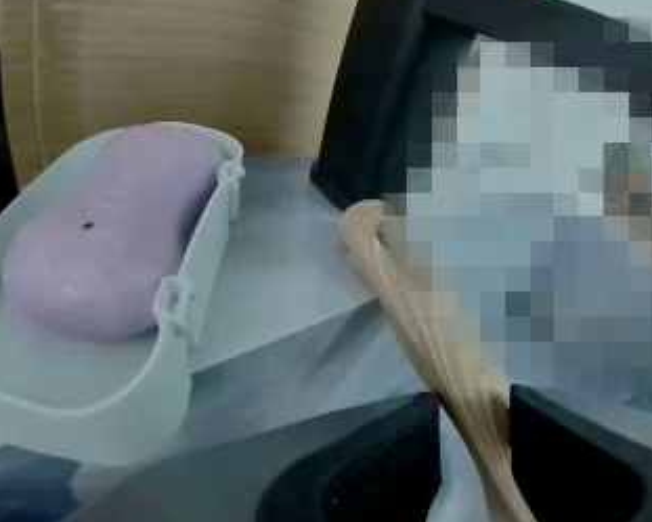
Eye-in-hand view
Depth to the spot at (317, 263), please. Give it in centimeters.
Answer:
Roughly 13.3 cm.
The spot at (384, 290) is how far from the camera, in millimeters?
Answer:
Depth: 118 mm.
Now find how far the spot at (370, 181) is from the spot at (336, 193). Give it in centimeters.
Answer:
Around 2.3 cm, point to point.
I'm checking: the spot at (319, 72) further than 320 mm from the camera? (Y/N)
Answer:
N.
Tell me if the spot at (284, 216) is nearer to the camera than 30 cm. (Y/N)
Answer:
Y.
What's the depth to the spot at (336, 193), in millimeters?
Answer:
162 mm.
